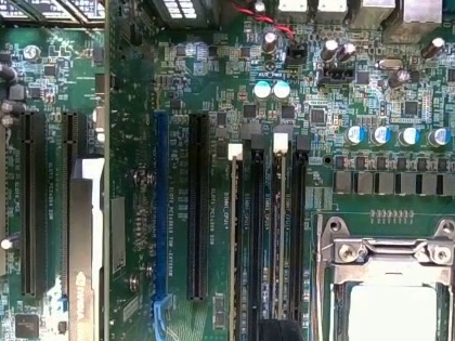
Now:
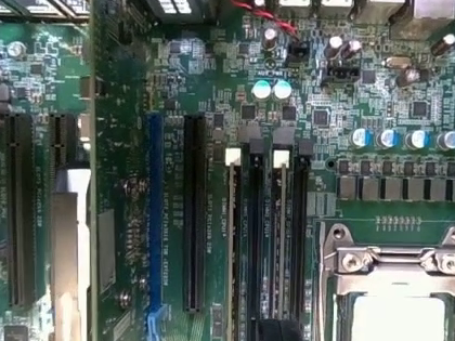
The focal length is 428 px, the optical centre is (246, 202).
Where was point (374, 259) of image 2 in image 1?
[369, 250]
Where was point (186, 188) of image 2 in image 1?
[191, 183]
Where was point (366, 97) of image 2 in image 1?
[361, 97]
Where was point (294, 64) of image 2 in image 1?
[292, 66]
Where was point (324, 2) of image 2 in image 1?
[320, 8]
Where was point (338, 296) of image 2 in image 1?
[335, 285]
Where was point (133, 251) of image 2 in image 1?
[141, 239]
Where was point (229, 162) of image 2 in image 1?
[231, 157]
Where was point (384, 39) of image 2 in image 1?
[376, 43]
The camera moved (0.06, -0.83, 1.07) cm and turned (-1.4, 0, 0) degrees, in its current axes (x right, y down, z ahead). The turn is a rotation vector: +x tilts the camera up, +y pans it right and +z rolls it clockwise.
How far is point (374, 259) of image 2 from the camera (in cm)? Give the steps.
Match in image 1: (369, 250)
Lens distortion: small
Corrected for the turn = (369, 250) rotated by (1.4, 0, 0) degrees = (369, 239)
Parallax in y = 239 - 259 = -20 px
Pixels from centre = 239 - 202 = 37 px
Depth = (focal length × move down - pixels from centre × move ahead) / parallax = (428 × (-0.83) - 37 × 1.07) / (-20) = (-355.24 - 39.59) / (-20) = -394.83 / (-20) = 19.7 cm
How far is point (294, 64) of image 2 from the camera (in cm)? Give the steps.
Match in image 1: (292, 66)
Lens distortion: small
Corrected for the turn = (292, 66) rotated by (1.4, 0, 0) degrees = (292, 54)
Parallax in y = 54 - 64 = -10 px
Pixels from centre = 54 - 202 = -148 px
Depth = (focal length × move down - pixels from centre × move ahead) / parallax = (428 × (-0.83) - (-148) × 1.07) / (-10) = (-355.24 - (-158.36)) / (-10) = -196.88 / (-10) = 19.7 cm
